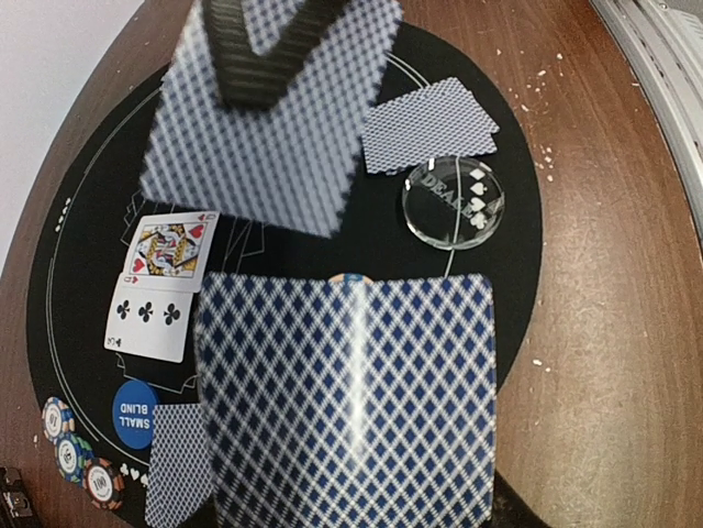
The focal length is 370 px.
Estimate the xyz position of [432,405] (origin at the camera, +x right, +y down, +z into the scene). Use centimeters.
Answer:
(1.3, 2.4, 6.4)

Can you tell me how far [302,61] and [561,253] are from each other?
17.2cm

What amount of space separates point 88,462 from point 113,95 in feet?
1.410

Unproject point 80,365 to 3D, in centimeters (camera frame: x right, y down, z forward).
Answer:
(-22.9, 7.4, 23.6)

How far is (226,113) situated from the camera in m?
0.090

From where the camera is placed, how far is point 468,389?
65 millimetres

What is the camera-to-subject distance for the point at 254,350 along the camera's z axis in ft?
0.199

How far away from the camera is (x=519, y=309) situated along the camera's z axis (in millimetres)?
185

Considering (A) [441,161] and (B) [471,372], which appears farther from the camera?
(A) [441,161]

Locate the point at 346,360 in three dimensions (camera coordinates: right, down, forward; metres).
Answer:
(-0.003, 0.015, 0.063)

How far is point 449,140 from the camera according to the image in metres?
0.226

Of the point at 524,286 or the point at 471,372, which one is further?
the point at 524,286

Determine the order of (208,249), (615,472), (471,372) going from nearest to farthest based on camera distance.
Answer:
1. (471,372)
2. (615,472)
3. (208,249)

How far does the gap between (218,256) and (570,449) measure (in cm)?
24.3

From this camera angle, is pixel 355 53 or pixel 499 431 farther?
pixel 499 431

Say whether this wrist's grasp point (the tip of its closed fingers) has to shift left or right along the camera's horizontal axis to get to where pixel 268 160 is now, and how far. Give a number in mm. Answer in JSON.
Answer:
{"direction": "left", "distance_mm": 28}

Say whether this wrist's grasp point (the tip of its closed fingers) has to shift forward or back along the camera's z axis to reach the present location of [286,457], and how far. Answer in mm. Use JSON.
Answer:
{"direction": "back", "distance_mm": 34}

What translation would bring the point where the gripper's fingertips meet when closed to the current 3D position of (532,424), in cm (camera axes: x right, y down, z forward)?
(8.7, 2.3, 7.3)

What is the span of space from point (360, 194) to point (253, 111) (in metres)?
0.140

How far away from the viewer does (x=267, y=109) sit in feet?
0.306

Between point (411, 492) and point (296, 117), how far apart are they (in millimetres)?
97

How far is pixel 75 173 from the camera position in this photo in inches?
12.88

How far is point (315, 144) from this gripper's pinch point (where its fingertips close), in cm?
9.3

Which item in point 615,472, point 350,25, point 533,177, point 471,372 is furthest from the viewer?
point 533,177

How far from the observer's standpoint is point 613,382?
162mm

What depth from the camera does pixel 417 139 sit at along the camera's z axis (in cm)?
23.1

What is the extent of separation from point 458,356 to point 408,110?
220 mm
